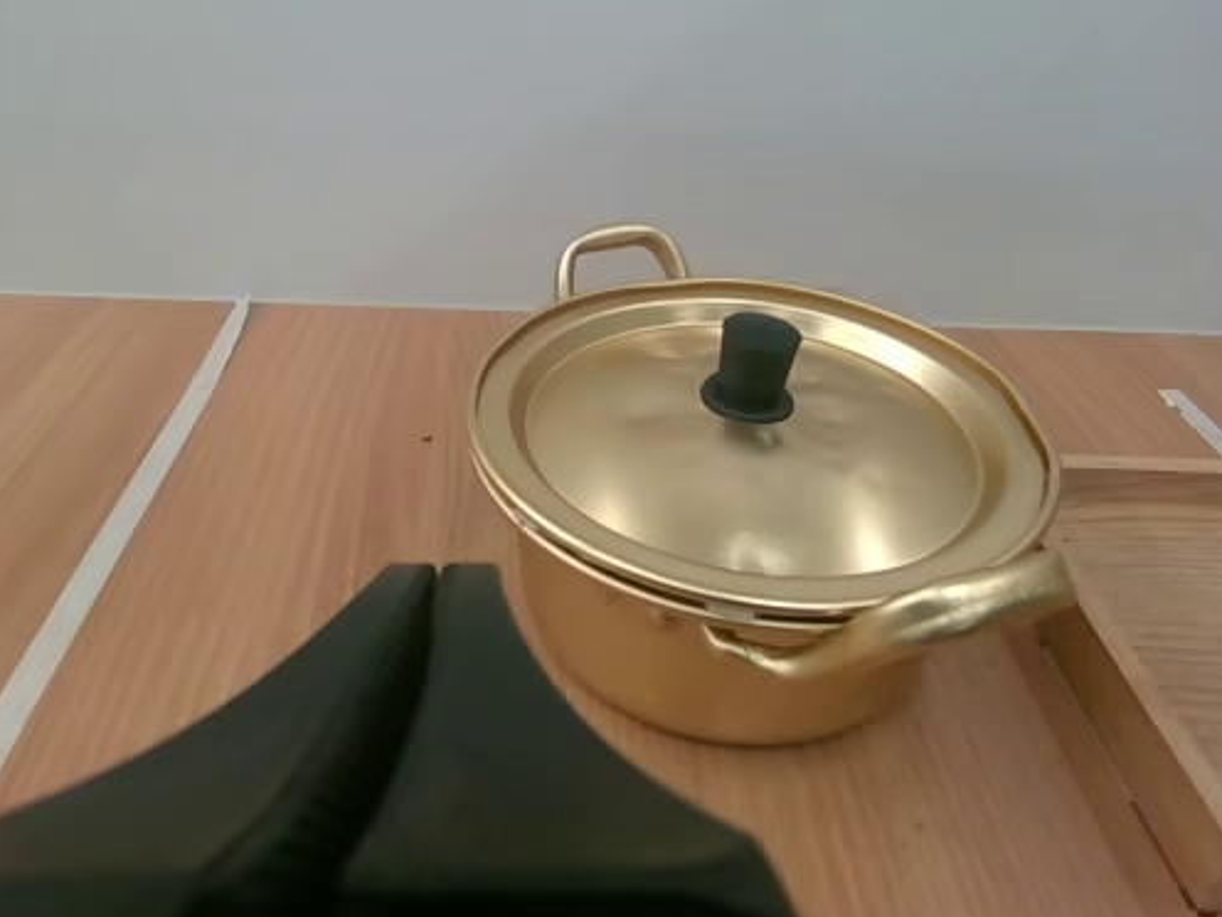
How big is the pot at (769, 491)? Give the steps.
Real size ≈ 15.6 cm
Edges: (471, 412), (1042, 615)
Size in the image = √((1042 − 471)² + (615 − 412)²) = 606 px
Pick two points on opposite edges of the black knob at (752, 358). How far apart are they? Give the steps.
Real size ≈ 3.0 cm
Edges: (744, 419), (759, 314)
Size in the image = √((759 − 744)² + (419 − 314)²) = 106 px
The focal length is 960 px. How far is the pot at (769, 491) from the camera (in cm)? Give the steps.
Depth = focal length × real size / size in the image = 960 × 15.6 / 606 = 24.7 cm
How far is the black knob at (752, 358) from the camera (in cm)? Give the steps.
Depth = focal length × real size / size in the image = 960 × 3.0 / 106 = 27.2 cm
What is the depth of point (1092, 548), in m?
0.336
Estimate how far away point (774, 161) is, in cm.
45.3
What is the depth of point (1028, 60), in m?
0.427
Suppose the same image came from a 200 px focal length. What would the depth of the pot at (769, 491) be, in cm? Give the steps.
Depth = focal length × real size / size in the image = 200 × 15.6 / 606 = 5.1 cm
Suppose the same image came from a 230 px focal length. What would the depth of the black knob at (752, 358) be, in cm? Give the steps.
Depth = focal length × real size / size in the image = 230 × 3.0 / 106 = 6.5 cm
